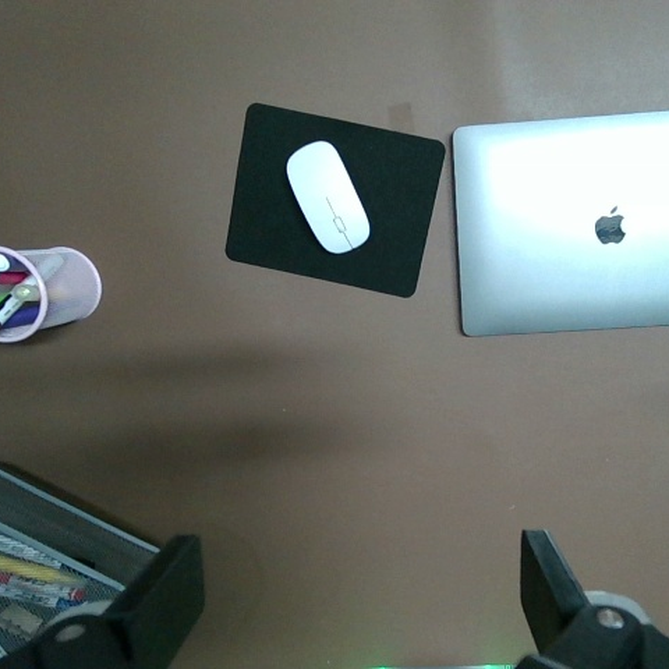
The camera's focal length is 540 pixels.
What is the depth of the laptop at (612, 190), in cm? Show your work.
True span: about 21.0 cm
Opposite edges: (608, 115), (620, 327)
Apparent span = sqrt((620 - 608)^2 + (327 - 115)^2) = 212 px
Depth = focal length * true span / apparent span = 540 * 21.0 / 212 = 53.5 cm
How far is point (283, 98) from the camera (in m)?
0.541
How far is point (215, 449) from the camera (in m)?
0.614
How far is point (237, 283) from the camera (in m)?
0.578
